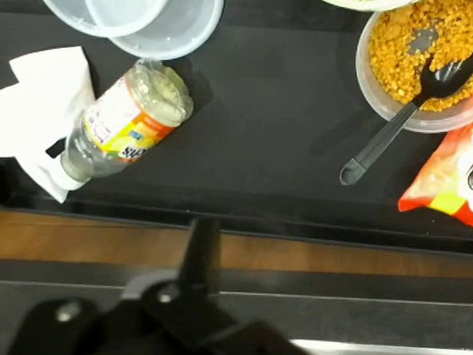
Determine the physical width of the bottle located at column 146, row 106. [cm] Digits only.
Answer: 5.8
